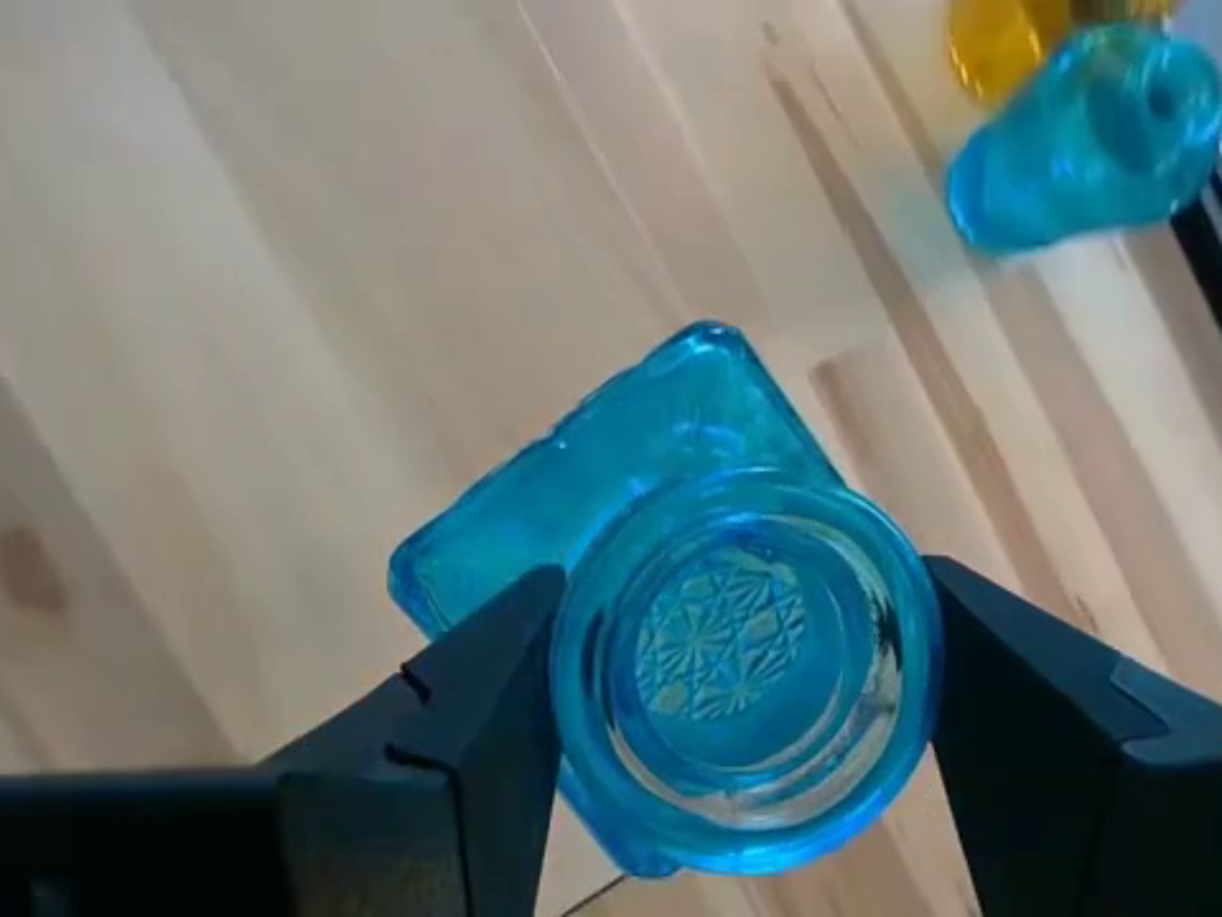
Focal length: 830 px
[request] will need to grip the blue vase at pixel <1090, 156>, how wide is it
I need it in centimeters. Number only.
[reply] 6.4
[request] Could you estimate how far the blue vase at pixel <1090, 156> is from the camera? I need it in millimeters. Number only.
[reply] 273
